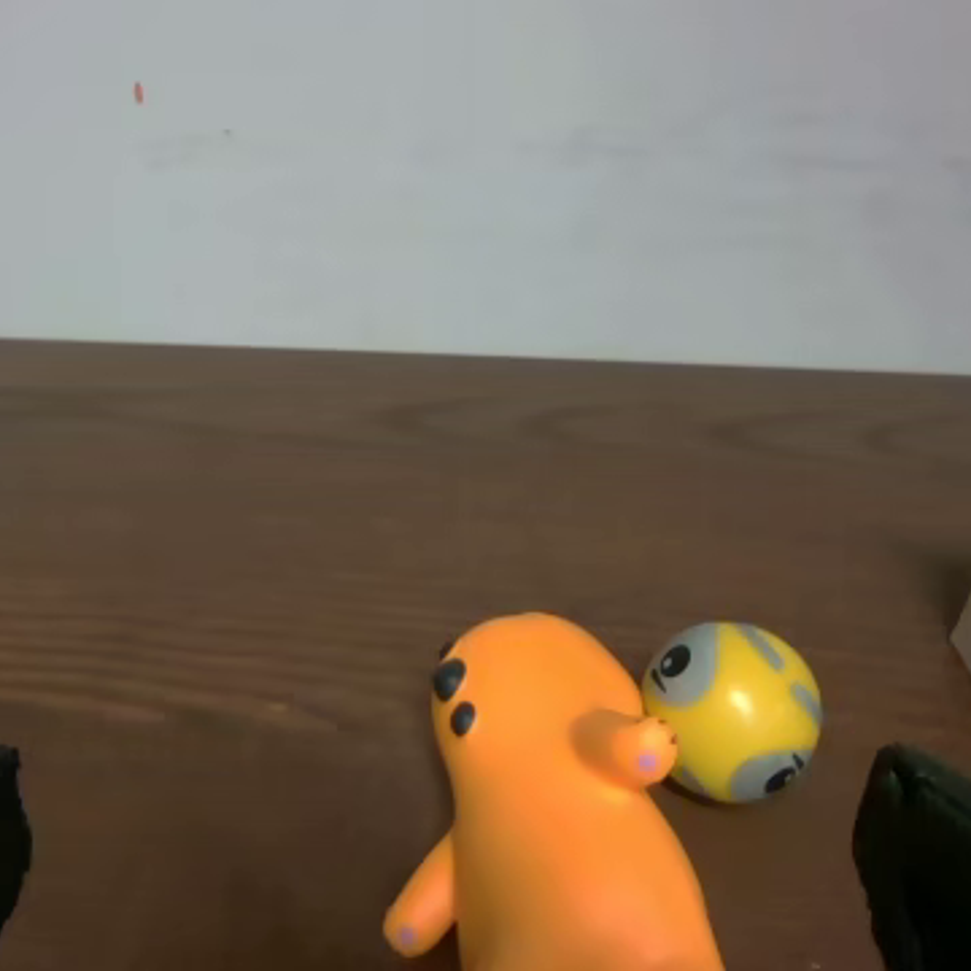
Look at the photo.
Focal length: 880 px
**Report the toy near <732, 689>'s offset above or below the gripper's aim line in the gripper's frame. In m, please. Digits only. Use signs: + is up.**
-0.109

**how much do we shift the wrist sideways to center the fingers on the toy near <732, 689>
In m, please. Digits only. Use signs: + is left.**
-0.098

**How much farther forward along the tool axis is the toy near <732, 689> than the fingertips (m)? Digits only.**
0.153

